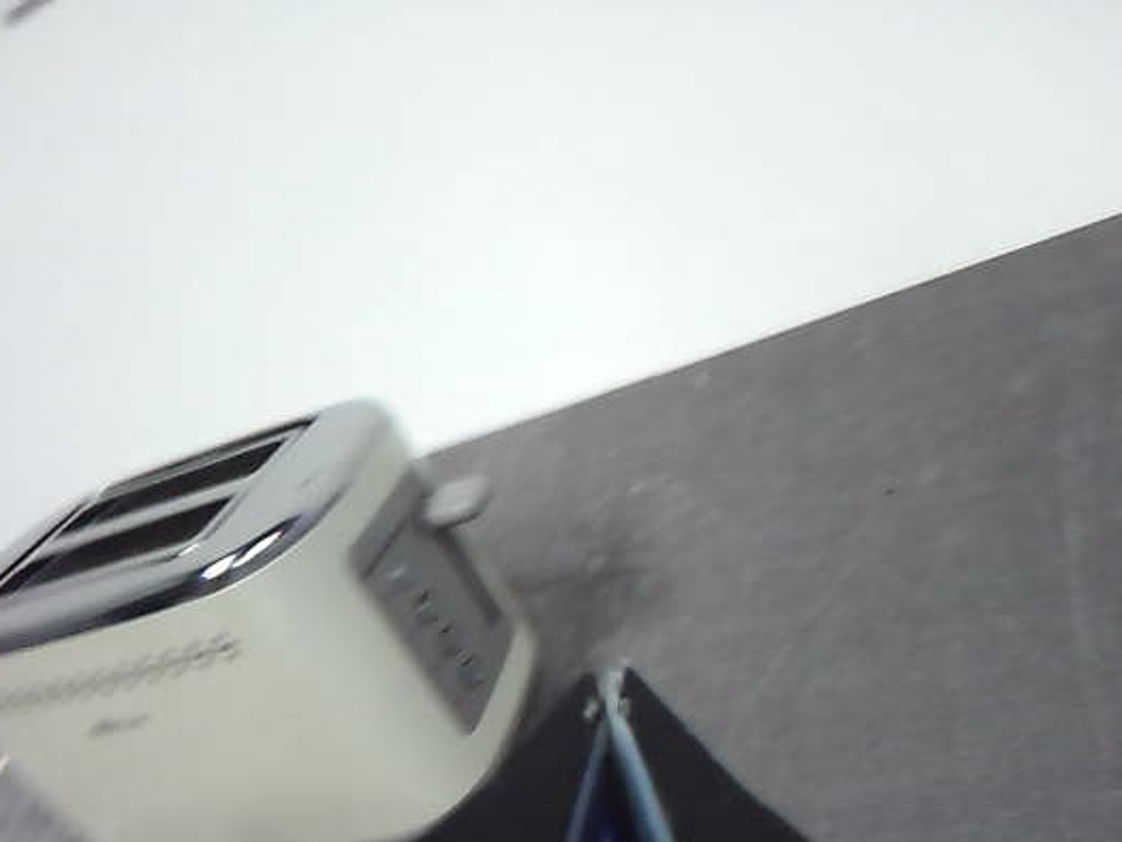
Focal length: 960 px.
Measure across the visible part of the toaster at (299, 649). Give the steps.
Real span ≈ 24.4 cm
Endpoints: (2, 754), (498, 579)
Apparent span = sqrt((498 - 2)^2 + (754 - 579)^2) = 526 px
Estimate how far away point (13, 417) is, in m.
0.943
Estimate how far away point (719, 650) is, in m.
0.488
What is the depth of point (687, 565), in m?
0.564
